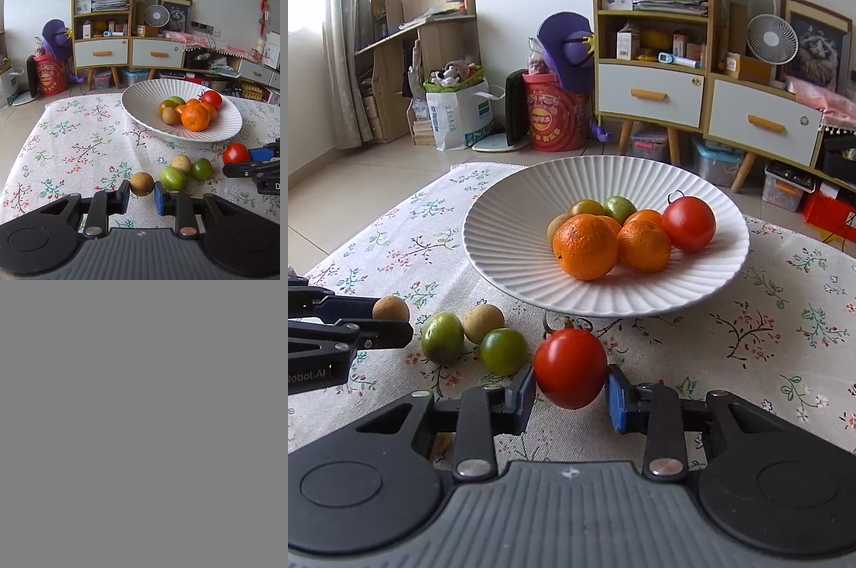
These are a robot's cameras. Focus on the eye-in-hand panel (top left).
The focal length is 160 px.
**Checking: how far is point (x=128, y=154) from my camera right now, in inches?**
8.4 inches

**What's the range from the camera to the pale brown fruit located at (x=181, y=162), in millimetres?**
180 millimetres

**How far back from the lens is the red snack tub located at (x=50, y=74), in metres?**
0.969 metres

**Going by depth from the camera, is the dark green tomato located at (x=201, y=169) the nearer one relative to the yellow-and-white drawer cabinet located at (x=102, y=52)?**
yes

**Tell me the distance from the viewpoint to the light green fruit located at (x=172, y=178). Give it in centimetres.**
16.3 centimetres

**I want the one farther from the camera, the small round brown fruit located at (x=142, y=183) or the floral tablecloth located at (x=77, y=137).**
the floral tablecloth

